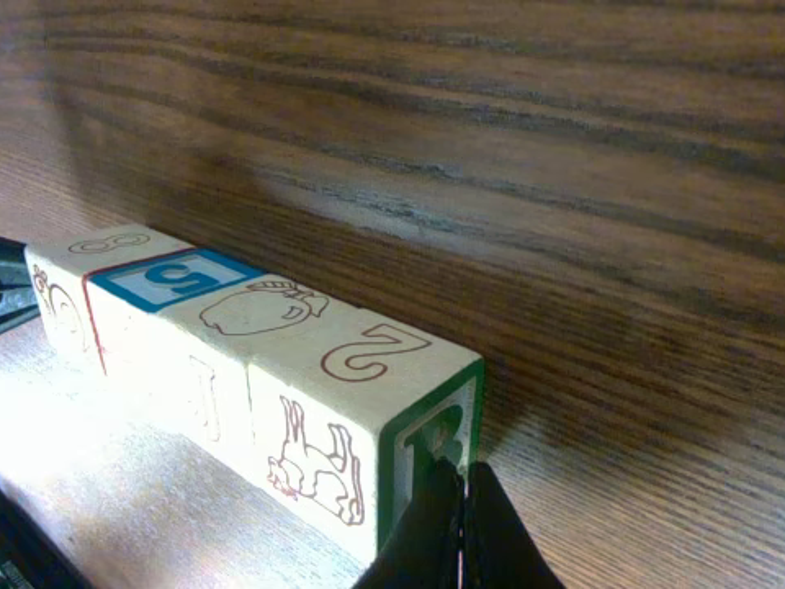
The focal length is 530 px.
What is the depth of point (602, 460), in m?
0.092
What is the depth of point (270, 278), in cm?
12.7
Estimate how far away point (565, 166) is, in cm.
8.0
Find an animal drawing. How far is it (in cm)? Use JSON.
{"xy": [272, 305], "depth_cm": 11.4}
